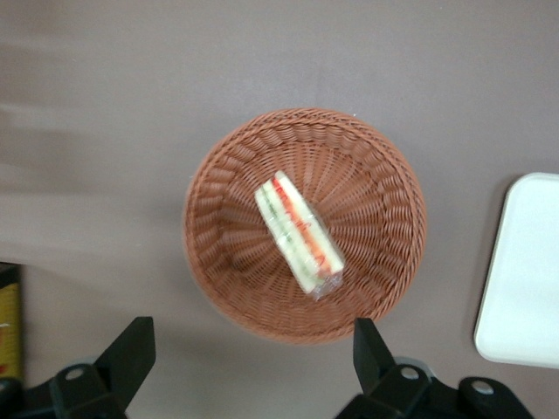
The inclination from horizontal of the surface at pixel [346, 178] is 7°.
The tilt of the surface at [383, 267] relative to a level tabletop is 59°.
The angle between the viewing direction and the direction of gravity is 11°.
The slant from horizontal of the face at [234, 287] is 54°.
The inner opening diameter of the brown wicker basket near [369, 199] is 27.3 cm.
